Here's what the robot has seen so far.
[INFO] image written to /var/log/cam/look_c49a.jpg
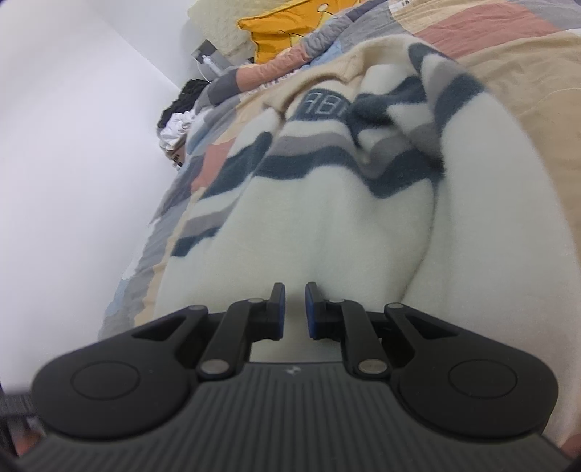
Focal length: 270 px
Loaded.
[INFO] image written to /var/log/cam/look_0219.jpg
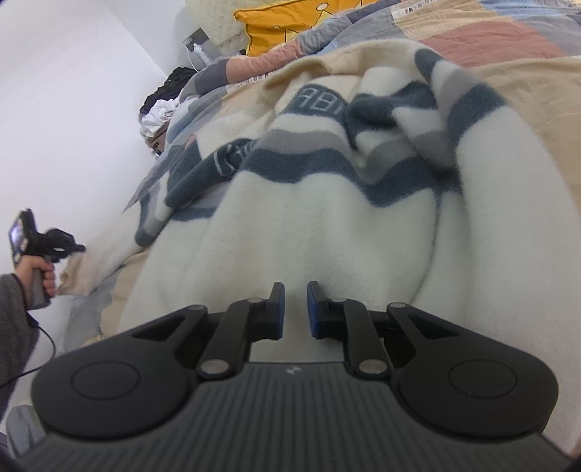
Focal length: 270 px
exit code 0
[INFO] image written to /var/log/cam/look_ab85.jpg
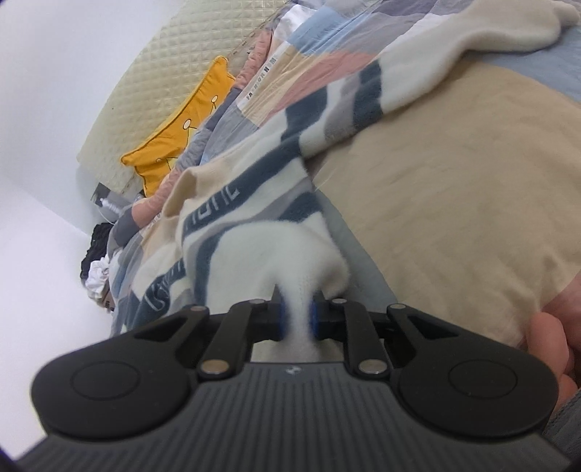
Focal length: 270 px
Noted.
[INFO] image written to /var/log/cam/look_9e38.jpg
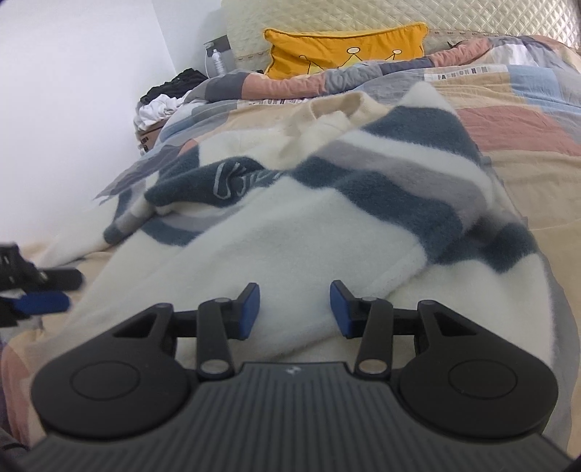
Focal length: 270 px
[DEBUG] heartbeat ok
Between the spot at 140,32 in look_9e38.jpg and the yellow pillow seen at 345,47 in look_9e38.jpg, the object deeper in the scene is the spot at 140,32 in look_9e38.jpg.
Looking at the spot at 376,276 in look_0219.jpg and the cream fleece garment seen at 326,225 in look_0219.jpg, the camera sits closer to the spot at 376,276 in look_0219.jpg.
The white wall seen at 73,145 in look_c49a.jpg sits 0.919 m from the camera.
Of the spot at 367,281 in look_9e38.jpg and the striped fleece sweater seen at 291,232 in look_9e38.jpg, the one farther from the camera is the striped fleece sweater seen at 291,232 in look_9e38.jpg.
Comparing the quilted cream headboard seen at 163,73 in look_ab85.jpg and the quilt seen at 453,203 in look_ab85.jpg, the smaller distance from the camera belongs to the quilt.
